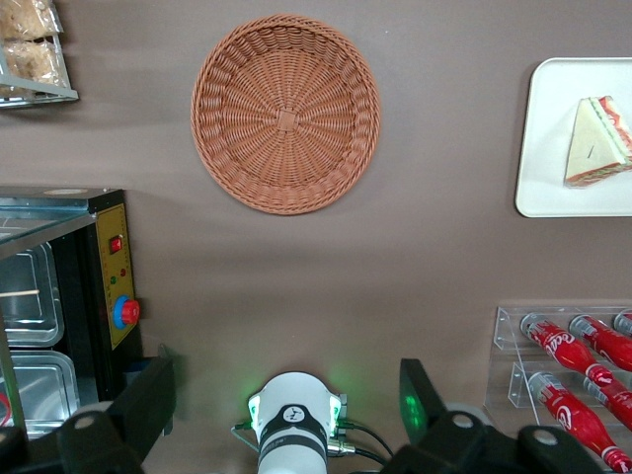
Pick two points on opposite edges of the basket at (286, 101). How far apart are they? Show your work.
Physical span ≈ 28.8 cm
Opposite edges: (192, 115), (378, 115)
Span in the image = 378 - 192 = 186 px
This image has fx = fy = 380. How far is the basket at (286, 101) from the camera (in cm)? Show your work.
Depth = focal length * physical span / span in the image = 380 * 28.8 / 186 = 58.8 cm
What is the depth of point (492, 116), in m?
0.650
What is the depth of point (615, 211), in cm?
69.7
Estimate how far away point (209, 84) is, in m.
0.588
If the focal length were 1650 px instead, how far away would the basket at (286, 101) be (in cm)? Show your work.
Depth = focal length * physical span / span in the image = 1650 * 28.8 / 186 = 255.5 cm
